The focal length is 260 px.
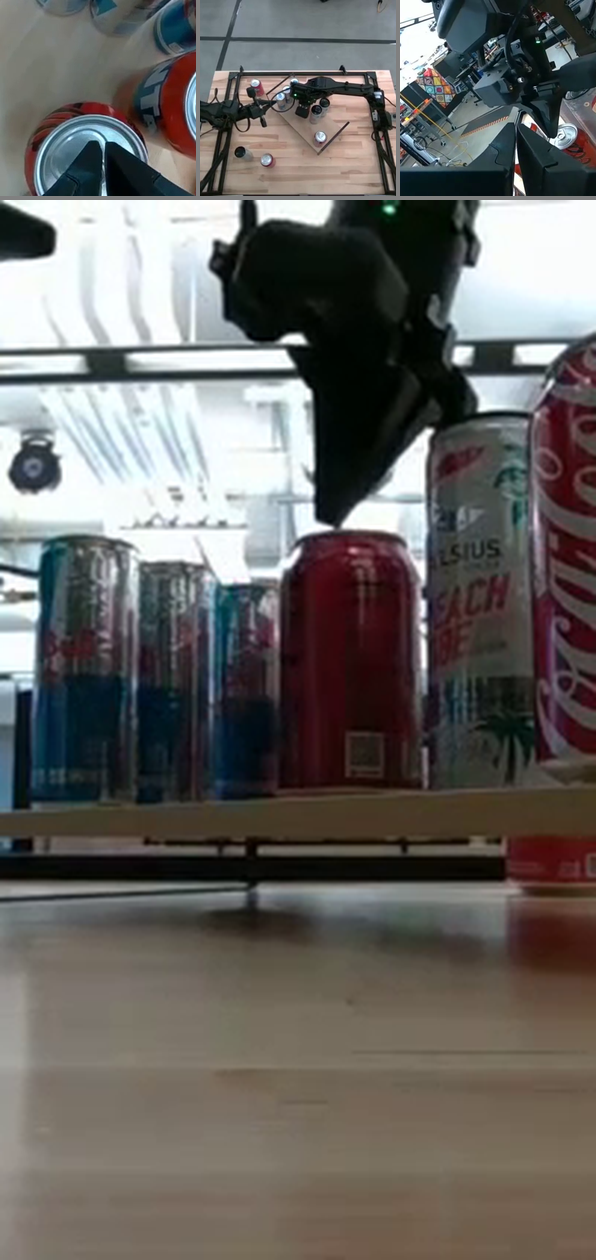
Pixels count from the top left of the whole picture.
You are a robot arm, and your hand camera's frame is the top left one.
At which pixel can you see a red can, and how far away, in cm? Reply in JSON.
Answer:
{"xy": [60, 149], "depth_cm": 12.0}

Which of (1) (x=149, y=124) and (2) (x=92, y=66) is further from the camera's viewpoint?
(2) (x=92, y=66)

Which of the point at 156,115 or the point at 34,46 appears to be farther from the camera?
the point at 34,46

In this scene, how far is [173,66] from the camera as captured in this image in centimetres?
15.0

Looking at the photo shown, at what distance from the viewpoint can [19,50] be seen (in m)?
0.236

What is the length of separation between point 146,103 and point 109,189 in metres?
0.080

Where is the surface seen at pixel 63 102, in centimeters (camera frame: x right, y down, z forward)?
(-3.2, 0.4, 24.2)

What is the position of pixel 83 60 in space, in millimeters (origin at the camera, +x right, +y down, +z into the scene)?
(-14, -34, 246)

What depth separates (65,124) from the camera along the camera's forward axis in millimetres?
120

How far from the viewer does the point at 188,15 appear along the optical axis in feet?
0.635

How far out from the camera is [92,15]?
24.0 cm

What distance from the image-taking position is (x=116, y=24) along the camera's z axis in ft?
0.718

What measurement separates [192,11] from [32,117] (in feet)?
0.506

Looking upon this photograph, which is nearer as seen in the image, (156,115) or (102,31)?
(156,115)

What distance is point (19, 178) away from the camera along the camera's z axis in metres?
0.234

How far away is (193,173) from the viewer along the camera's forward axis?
0.308 meters

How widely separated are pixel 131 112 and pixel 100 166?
0.121m

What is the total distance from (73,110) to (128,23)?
11.1 cm
